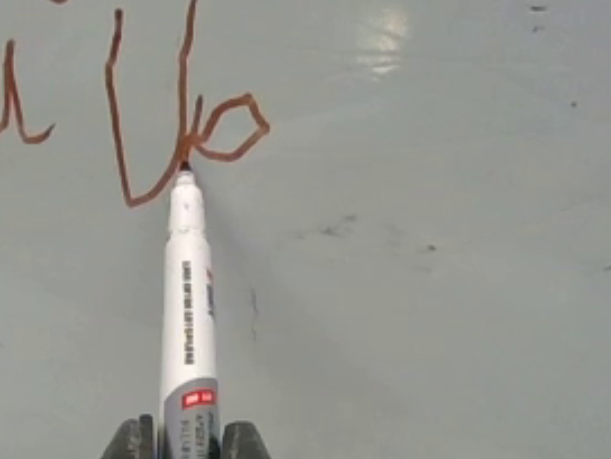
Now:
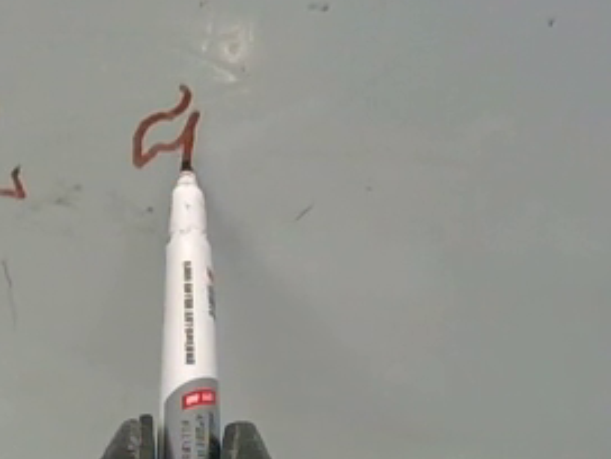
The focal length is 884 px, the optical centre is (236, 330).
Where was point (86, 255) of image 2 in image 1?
[347, 289]
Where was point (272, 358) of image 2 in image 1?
[542, 415]
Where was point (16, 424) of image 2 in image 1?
hidden
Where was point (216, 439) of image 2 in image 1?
on the gripper
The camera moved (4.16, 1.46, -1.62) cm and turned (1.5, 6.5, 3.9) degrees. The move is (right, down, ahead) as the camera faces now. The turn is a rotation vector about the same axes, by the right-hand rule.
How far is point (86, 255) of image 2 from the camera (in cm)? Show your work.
Same point in image 1: (347, 289)
Lens distortion: small
Without the rotation = (347, 289) rotated by (-1.5, -6.5, -3.9) degrees = (244, 308)
Disparity in x = 244 - 86 = 158 px
Pixels from centre = 244 - 236 = 8 px
Depth = (focal length × move right - pixels from centre × move ahead) / disparity = (884 × 4.16 - 8 × (-1.62)) / 158 = (3677.44 - (-12.96)) / 158 = 3690.4 / 158 = 23.4 cm
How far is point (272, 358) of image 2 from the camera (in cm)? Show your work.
Same point in image 1: (542, 415)
Lens distortion: small
Without the rotation = (542, 415) rotated by (-1.5, -6.5, -3.9) degrees = (440, 418)
Disparity in x = 440 - 272 = 168 px
Pixels from centre = 440 - 236 = 204 px
Depth = (focal length × move right - pixels from centre × move ahead) / disparity = (884 × 4.16 - 204 × (-1.62)) / 168 = (3677.44 - (-330.48)) / 168 = 4007.92 / 168 = 23.9 cm
